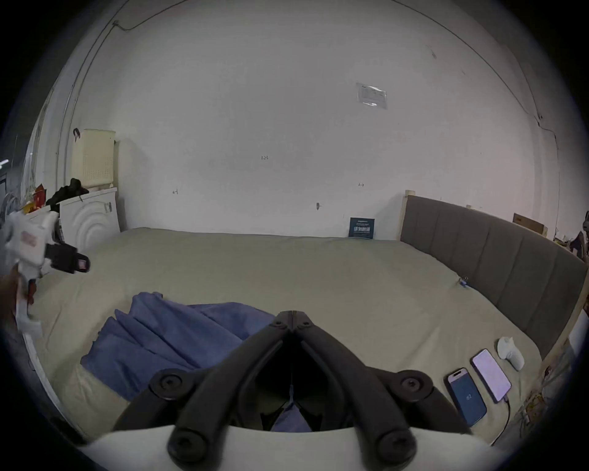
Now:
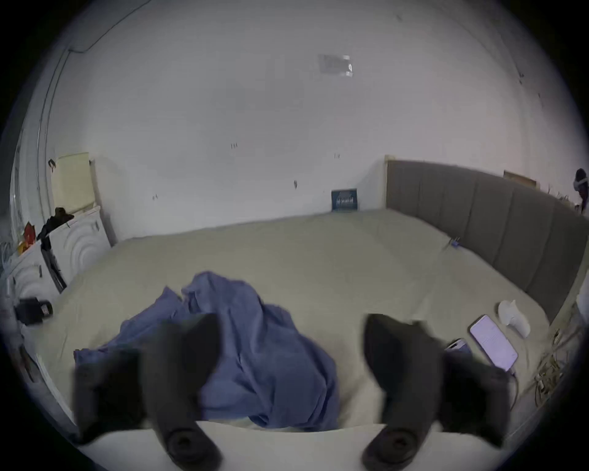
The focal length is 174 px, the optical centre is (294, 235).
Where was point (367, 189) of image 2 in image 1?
[385, 221]
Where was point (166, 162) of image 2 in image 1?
[193, 160]
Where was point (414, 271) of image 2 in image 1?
[425, 305]
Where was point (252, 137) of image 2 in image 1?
[283, 152]
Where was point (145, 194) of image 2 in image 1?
[166, 187]
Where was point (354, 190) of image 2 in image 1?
[372, 220]
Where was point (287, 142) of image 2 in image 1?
[315, 163]
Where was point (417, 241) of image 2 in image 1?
[429, 277]
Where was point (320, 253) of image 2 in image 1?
[338, 278]
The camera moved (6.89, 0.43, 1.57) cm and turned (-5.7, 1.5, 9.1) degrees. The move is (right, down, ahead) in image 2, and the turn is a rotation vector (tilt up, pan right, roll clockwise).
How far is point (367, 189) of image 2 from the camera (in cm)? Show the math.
Match in image 1: (385, 221)
Lens distortion: too large to triangulate
Estimated depth ≈ 108.2 cm
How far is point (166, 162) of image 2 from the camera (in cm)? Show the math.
Match in image 1: (193, 160)
Lens distortion: too large to triangulate
Estimated depth ≈ 87.4 cm
